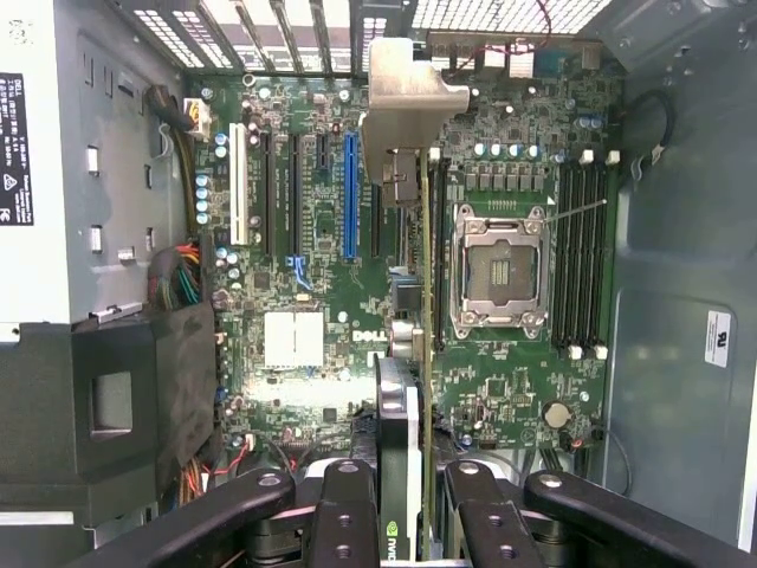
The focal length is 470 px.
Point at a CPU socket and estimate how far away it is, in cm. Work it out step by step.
Pixel: (500, 255)
Edges: (499, 218), (499, 327)
Size in the image = 327 - 218 = 109 px
Physical size ≈ 8.4 cm
Depth = focal length × physical size / size in the image = 470 × 8.4 / 109 = 36.2 cm
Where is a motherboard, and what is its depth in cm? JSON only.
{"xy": [311, 260], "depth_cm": 35.4}
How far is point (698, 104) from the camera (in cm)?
27.3
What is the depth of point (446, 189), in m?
0.350
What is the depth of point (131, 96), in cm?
26.3
